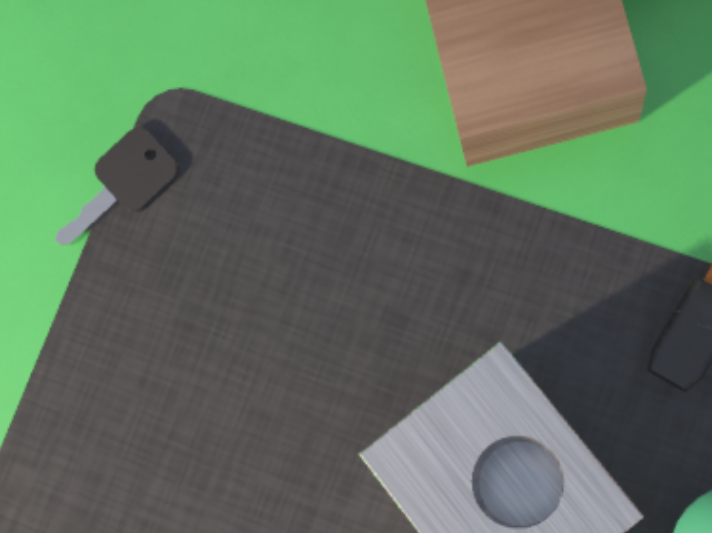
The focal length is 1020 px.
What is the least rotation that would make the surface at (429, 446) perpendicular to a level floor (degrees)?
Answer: 90 degrees
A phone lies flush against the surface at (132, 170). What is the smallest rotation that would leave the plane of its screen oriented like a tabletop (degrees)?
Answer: 0 degrees
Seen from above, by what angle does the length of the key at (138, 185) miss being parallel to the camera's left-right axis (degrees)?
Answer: 42 degrees
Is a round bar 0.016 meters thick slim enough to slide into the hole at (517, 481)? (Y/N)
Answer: Y
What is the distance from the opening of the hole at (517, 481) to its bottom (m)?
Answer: 0.030 meters
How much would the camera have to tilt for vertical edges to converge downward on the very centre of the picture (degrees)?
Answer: 17 degrees
